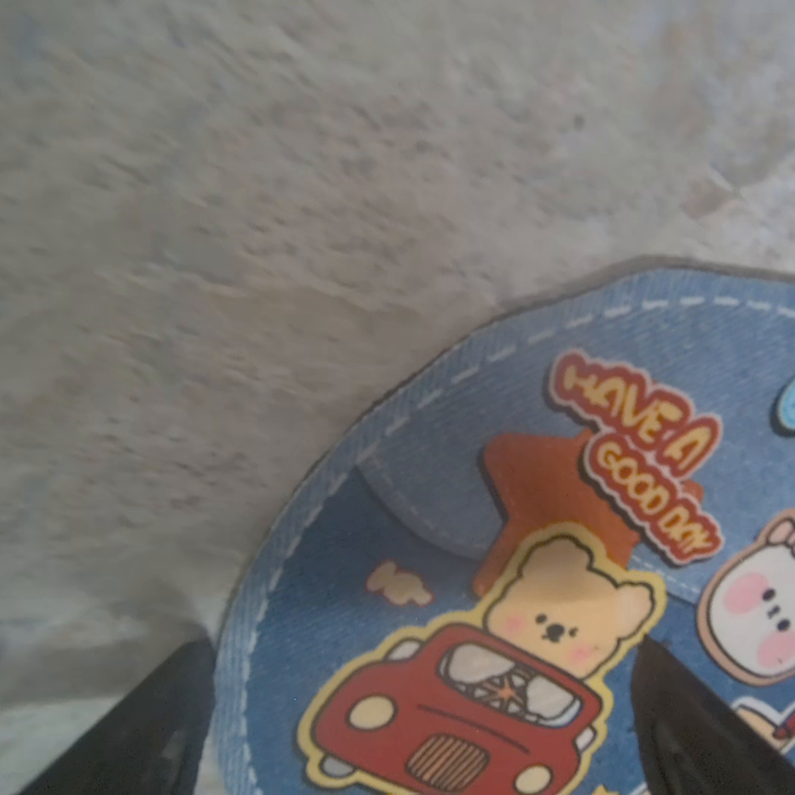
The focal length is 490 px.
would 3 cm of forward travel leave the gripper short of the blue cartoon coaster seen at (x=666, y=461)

nope

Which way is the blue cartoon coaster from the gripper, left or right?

right

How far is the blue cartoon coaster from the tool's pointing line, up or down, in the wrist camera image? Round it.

up: 3 cm

